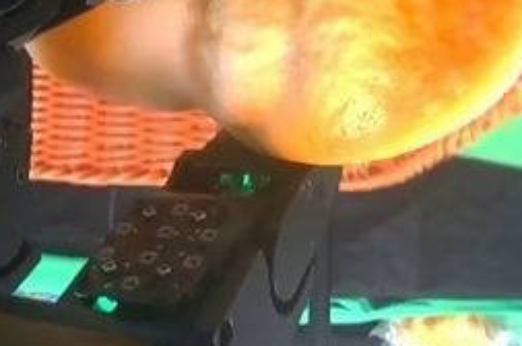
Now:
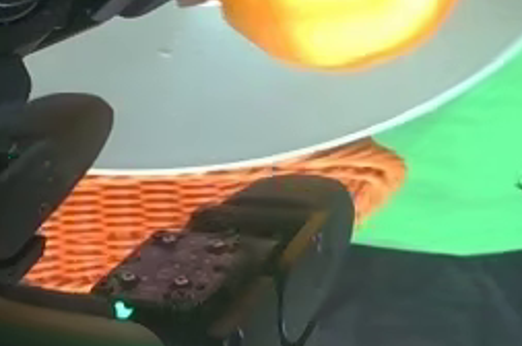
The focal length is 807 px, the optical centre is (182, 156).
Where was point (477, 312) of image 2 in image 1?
out of view
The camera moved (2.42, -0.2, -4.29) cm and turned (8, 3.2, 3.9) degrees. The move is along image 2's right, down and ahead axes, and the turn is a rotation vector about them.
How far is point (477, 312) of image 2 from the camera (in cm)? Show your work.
In image 1: out of view, so can't triangulate
Depth ≈ 98.5 cm
